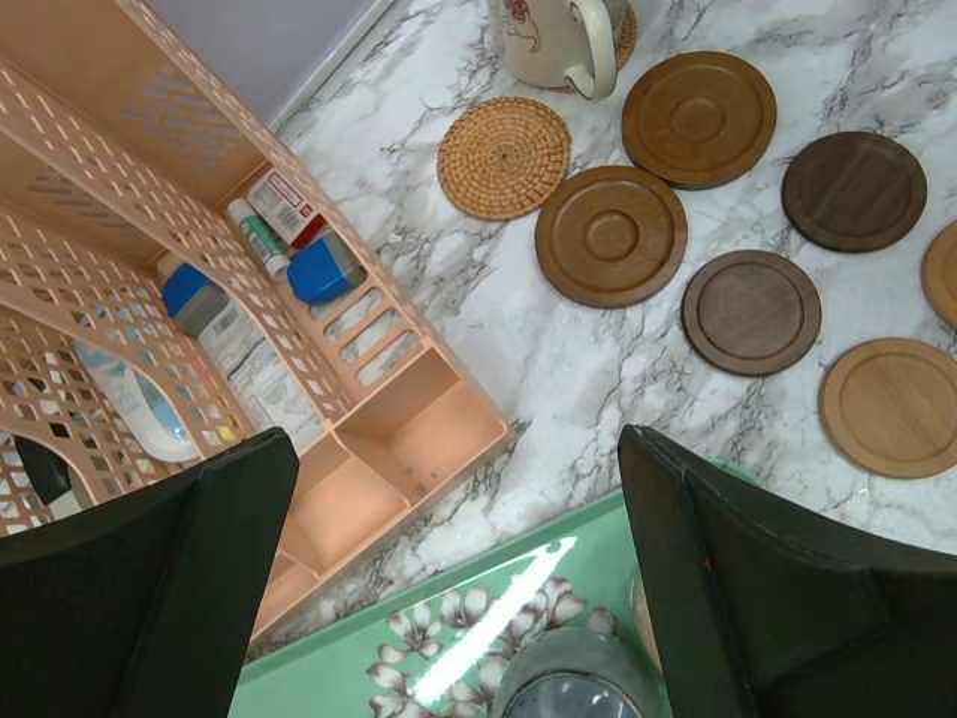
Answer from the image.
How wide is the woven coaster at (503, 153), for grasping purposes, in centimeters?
It measures about 10.6 cm.
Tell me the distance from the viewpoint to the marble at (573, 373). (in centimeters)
That's 42.2 cm.
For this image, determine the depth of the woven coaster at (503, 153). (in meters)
About 0.465 m from the camera.
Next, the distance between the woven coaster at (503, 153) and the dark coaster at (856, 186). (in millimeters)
Somewhere around 254 mm.
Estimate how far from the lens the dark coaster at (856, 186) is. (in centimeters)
Roughly 40.0 cm.
